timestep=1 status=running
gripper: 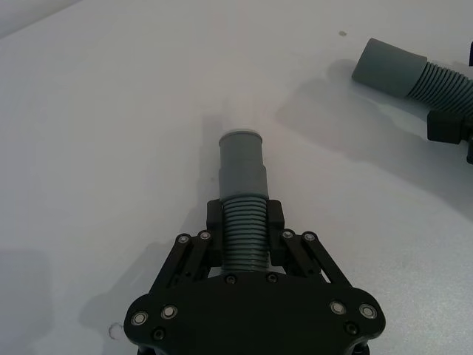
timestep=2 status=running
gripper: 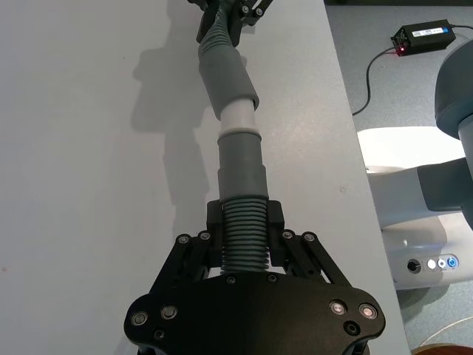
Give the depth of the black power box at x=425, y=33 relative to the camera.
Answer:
~119.7 cm
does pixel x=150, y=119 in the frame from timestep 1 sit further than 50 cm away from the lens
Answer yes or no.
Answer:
no
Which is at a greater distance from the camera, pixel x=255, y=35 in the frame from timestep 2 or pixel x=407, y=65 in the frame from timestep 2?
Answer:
pixel x=407, y=65 in the frame from timestep 2
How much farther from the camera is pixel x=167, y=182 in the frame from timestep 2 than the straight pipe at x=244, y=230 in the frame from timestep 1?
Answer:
9.2 cm
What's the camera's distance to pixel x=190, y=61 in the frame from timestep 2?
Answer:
~27.6 cm
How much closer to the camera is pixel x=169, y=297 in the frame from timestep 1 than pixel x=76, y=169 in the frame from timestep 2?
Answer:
13.0 cm
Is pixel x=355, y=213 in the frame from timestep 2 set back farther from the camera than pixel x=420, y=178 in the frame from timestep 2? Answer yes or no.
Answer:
no
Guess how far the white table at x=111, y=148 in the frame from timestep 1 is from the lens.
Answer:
~18.7 cm
